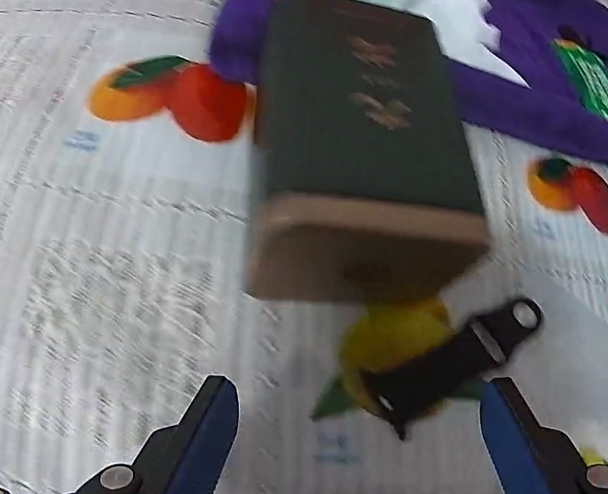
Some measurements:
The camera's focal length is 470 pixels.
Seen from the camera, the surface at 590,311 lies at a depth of 22.2 cm.
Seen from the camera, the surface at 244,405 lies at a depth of 16.3 cm.
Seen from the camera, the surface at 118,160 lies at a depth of 19.7 cm.
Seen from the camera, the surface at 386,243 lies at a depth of 14.4 cm.
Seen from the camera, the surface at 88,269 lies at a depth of 17.2 cm.
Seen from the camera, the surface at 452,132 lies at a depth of 16.2 cm.
